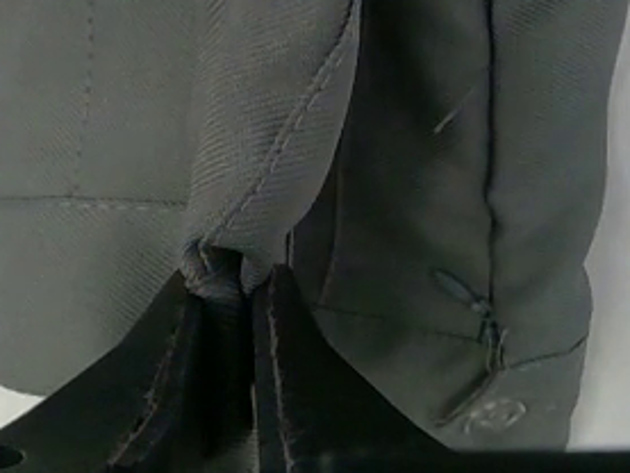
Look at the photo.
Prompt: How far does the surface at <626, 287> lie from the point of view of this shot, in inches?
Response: It's about 8.7 in away.

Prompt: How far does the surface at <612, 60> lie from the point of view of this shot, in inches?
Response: It's about 7.6 in away.

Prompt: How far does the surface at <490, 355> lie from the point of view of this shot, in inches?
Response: It's about 8.6 in away.

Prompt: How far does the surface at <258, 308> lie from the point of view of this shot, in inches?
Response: It's about 5.0 in away.

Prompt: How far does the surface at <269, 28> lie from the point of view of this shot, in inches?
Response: It's about 5.9 in away.

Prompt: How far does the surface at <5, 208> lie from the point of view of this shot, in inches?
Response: It's about 9.3 in away.

